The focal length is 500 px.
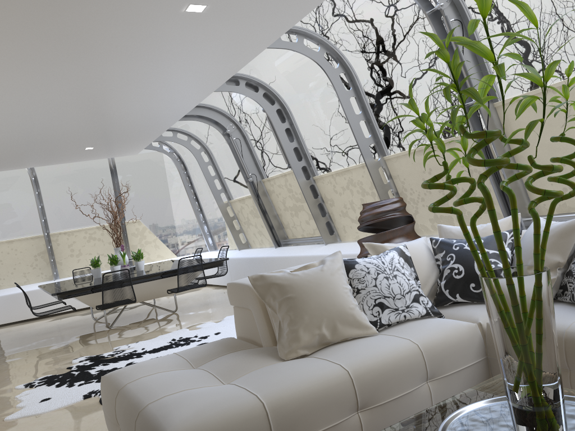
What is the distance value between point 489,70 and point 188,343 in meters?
4.15

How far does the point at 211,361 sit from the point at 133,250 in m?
8.80

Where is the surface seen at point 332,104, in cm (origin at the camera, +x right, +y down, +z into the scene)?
(57, -141, 632)

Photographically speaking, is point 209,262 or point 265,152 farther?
point 265,152

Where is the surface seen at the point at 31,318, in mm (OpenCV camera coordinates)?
(-5469, 2203, 10648)

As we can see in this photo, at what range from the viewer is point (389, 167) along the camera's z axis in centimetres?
589

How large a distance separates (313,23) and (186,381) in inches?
162

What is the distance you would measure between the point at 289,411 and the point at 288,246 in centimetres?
632

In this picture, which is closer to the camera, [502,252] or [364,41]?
[502,252]

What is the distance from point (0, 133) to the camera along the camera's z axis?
6.39m

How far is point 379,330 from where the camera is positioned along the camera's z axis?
291 centimetres

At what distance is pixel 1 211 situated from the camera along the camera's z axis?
402 inches

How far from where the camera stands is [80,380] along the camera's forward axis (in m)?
4.76

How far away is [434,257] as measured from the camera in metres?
3.45

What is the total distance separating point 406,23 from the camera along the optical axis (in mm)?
4866

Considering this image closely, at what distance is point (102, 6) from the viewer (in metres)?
3.50

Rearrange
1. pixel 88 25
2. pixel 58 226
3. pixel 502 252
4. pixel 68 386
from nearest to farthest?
pixel 502 252 → pixel 88 25 → pixel 68 386 → pixel 58 226

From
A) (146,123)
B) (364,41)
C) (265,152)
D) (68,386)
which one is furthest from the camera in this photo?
(265,152)

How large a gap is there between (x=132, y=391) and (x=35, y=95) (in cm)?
381

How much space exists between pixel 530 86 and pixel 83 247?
30.9ft

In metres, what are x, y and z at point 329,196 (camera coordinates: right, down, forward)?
(0.61, -0.27, 7.11)

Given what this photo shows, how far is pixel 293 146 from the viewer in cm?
715

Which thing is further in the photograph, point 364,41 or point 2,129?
point 2,129
